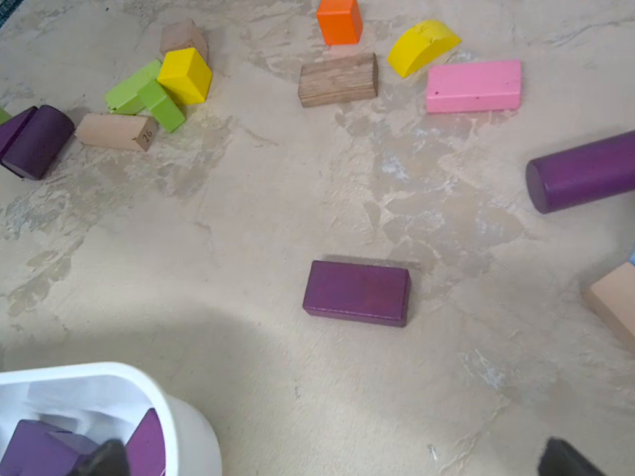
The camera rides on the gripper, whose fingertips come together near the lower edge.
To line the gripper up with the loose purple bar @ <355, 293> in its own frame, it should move 1.0 cm to the right and 4.8 cm down.
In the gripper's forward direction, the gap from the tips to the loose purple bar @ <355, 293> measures 13.8 cm.
